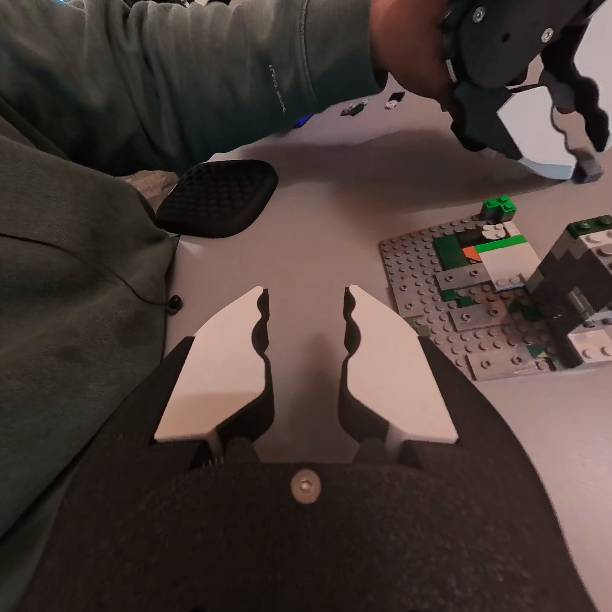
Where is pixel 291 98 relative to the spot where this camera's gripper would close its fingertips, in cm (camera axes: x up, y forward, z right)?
(18.6, 9.7, -1.4)

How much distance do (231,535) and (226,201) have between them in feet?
1.09

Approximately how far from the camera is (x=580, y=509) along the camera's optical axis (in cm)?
12.0

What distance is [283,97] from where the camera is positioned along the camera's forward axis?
24.2 centimetres

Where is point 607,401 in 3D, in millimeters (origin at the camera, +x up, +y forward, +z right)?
(-50, 135, 158)

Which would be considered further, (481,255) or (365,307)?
(481,255)

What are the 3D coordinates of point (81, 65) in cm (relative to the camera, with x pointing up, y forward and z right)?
(22.6, 24.1, -21.1)

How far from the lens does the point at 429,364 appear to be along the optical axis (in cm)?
8.2

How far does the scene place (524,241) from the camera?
0.18 meters

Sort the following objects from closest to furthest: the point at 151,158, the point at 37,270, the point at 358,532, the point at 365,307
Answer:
the point at 358,532 → the point at 365,307 → the point at 37,270 → the point at 151,158

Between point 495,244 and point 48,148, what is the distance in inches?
16.15

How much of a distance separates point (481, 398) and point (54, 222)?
0.981ft

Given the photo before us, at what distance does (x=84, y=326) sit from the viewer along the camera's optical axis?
0.19 meters

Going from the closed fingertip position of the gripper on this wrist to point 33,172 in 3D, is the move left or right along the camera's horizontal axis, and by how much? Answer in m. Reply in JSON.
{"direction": "left", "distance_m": 0.216}

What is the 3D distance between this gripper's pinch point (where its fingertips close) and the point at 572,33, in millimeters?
216

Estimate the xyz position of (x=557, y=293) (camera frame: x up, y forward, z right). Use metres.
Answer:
(0.007, 0.143, 0.140)

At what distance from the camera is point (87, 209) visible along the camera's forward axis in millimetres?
234

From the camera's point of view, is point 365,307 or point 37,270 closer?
point 365,307

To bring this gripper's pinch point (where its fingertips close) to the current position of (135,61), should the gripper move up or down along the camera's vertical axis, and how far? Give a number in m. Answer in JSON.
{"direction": "up", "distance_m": 0.226}

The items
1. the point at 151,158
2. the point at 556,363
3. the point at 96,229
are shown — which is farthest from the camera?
the point at 151,158

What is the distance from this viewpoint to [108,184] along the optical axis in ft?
0.85

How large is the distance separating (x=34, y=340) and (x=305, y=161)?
32.3 cm

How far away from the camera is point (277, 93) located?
0.24 meters

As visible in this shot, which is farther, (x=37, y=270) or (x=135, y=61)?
(x=135, y=61)

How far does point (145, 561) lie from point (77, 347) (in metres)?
0.20

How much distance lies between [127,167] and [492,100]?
37.1 cm

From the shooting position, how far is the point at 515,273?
0.17 meters
